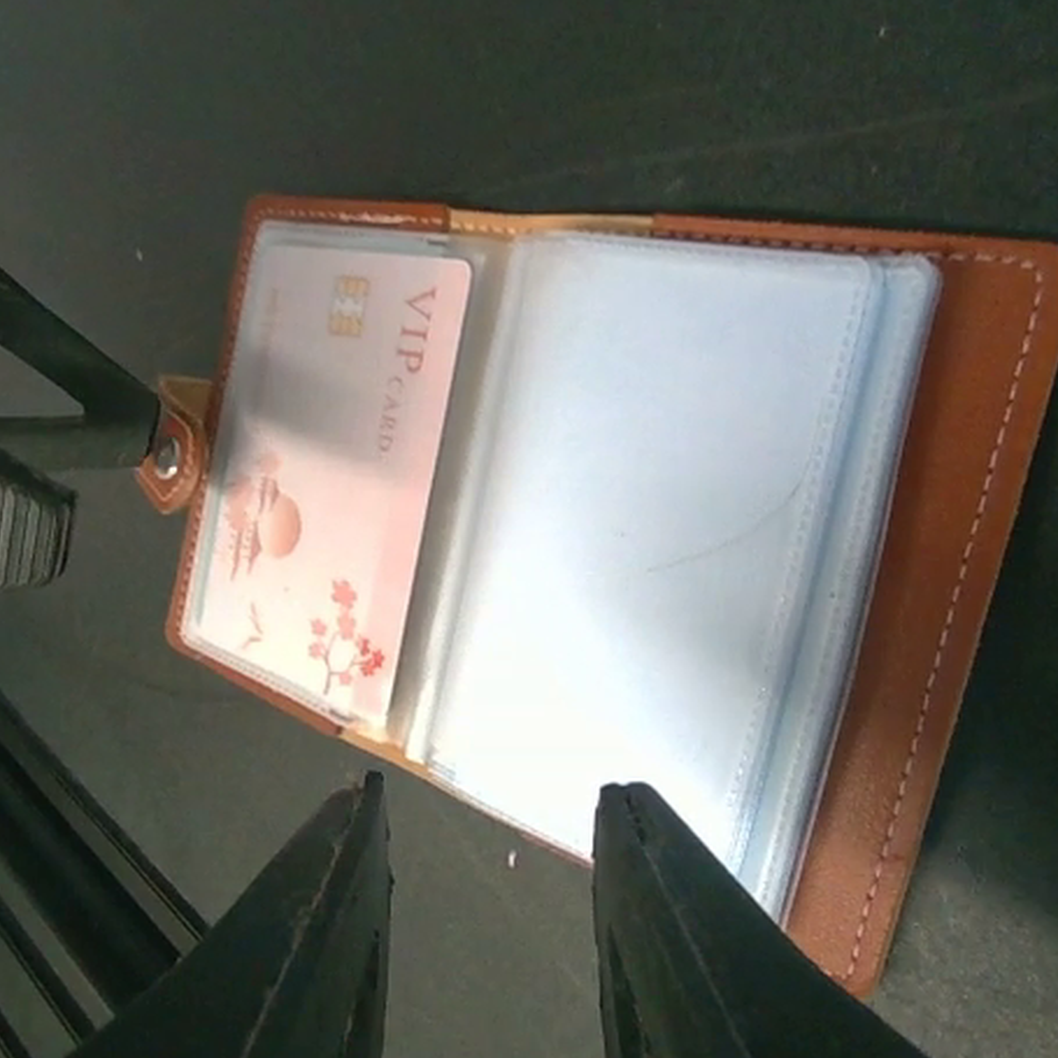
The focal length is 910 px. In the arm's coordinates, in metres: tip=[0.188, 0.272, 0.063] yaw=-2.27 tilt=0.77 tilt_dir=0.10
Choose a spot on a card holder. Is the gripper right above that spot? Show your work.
Card holder: at (808, 784)
Spot straight below the gripper: (675, 754)
Error right in the picture ≈ 0.019 m
Error up in the picture ≈ -0.002 m
Picture right, in the arm's axes = (cos(yaw), sin(yaw)) = (cos(-2.27), sin(-2.27)) = (-0.644, -0.765)
Picture up, in the arm's axes = (-sin(yaw), cos(yaw)) = (0.765, -0.644)
Move = error right * picture right + error up * picture up = 0.019 * (-0.644, -0.765) + (-0.002) * (0.765, -0.644) = (-0.014, -0.013) m
Target = tip + move = (0.188, 0.272) + (-0.014, -0.013) = (0.174, 0.259) m
Length of the move = sqrt((-0.014)^2 + (-0.013)^2) = 0.019 m
Lined up (within 0.02 m)? 0.019 < 0.02, so yes
